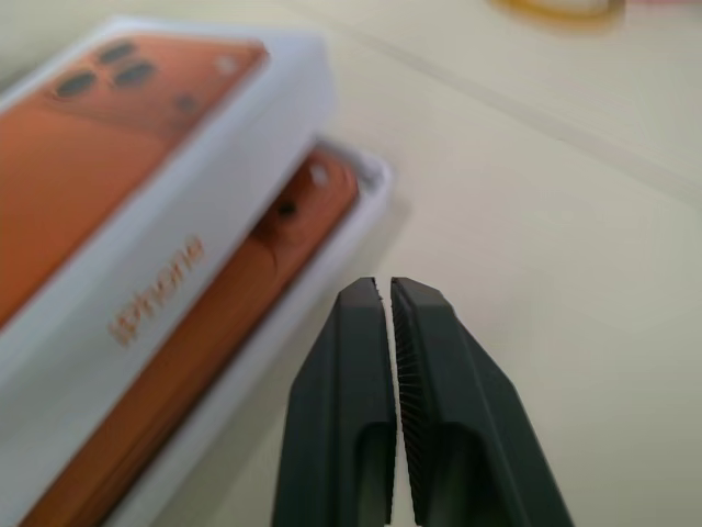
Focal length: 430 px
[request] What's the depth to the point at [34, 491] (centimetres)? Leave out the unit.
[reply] 9.3
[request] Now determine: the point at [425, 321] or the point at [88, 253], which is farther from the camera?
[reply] point at [88, 253]
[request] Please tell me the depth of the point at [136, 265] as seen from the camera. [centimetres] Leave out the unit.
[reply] 9.8
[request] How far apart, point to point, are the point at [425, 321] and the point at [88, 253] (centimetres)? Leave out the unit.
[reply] 7.4
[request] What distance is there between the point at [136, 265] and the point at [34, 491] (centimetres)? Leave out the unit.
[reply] 5.3
